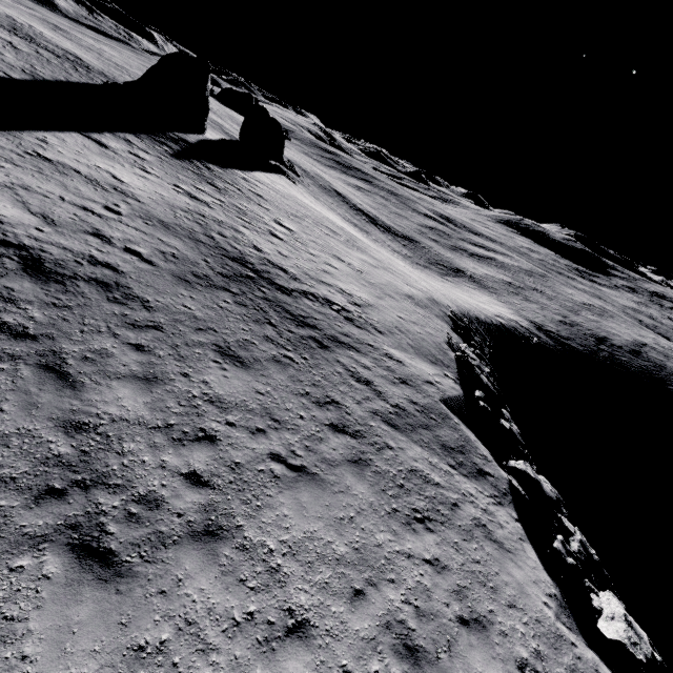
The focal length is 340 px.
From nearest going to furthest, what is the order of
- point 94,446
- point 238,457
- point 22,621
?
point 22,621 < point 94,446 < point 238,457

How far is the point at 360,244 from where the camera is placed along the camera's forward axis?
3475cm

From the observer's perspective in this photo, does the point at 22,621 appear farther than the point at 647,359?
No

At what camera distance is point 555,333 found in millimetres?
63188

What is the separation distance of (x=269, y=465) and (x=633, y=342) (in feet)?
317

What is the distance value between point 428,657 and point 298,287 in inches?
537

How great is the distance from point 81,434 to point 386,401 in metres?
8.79

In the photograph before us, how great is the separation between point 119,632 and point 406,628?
4.91 meters

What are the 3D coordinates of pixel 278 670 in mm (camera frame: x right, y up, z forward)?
(-900, -5147, 5188)

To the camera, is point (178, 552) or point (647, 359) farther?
point (647, 359)

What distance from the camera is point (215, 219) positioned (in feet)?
59.9

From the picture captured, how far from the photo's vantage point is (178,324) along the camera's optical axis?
34.5 ft

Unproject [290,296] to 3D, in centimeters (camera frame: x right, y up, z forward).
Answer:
(-209, 185, 1539)

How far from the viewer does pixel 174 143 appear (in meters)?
27.1

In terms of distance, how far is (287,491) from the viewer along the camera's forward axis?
302 inches

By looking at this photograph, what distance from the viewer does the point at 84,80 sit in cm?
2798

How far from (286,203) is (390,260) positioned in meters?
14.2

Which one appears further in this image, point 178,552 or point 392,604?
point 392,604

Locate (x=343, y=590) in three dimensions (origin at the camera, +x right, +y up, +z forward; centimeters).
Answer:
(13, -490, 649)

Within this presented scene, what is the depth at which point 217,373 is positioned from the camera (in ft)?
31.5

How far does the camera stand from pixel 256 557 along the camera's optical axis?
20.7 feet

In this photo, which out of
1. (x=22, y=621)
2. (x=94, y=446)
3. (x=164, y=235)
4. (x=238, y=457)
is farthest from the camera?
(x=164, y=235)

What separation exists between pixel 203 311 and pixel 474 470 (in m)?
10.8
